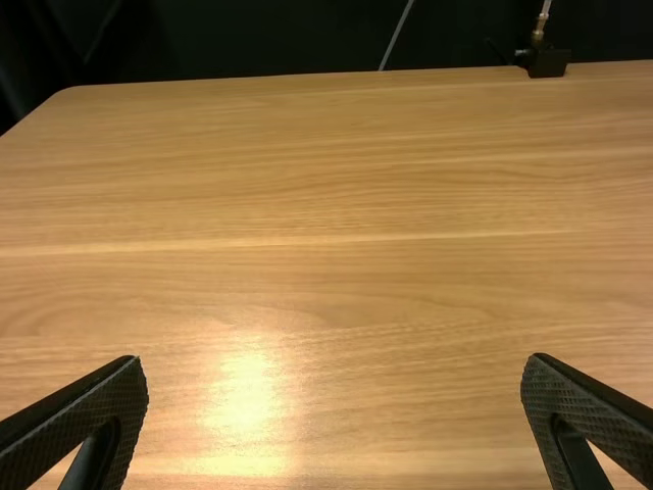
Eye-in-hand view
[request] The spot at pixel x=171, y=131 — depth?
Options: 0.89 meters | 0.46 meters
[reply] 0.46 meters
[request] Determine whether the spot at pixel x=639, y=252 is positioned at a distance of less than 0.59 meters from the camera.
Options: Yes | No
[reply] Yes
[request] Say whether the spot at pixel x=269, y=327 is located less than 0.14 meters from the camera that shot this.
Options: No | Yes
[reply] No
[request] How far off is the spot at pixel x=171, y=131 from the spot at pixel x=608, y=222?
Options: 0.06 meters | 0.12 meters | 0.23 meters | 0.44 meters
[reply] 0.44 meters
[request] depth from camera for the spot at pixel x=608, y=222
Options: 0.15 meters | 0.31 meters
[reply] 0.31 meters
[request] Does the spot at pixel x=174, y=137 sit beyond the 0.3 meters mark from the camera?
Options: No | Yes
[reply] Yes
[request] Distance of the spot at pixel x=639, y=252 relative to the spot at pixel x=269, y=327?
Options: 0.27 meters | 0.52 meters
[reply] 0.27 meters
[request] distance camera the spot at pixel x=429, y=438
Options: 0.20 meters | 0.37 meters | 0.67 meters
[reply] 0.20 meters
